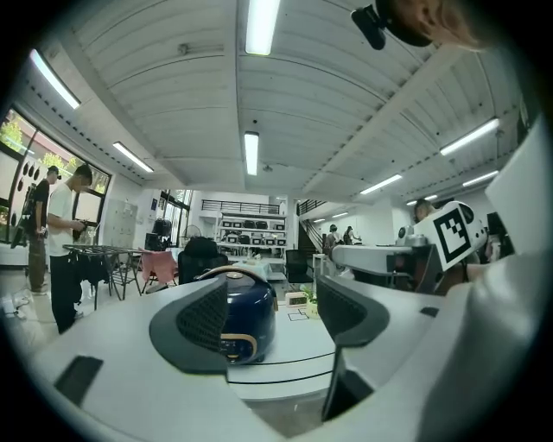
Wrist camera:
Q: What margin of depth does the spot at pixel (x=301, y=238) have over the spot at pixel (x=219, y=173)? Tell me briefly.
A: Estimated 2.85 m.
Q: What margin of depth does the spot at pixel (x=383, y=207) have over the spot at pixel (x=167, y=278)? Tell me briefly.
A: Estimated 1.96 m.
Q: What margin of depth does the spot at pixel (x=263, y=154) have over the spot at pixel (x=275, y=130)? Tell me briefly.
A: Estimated 0.65 m.
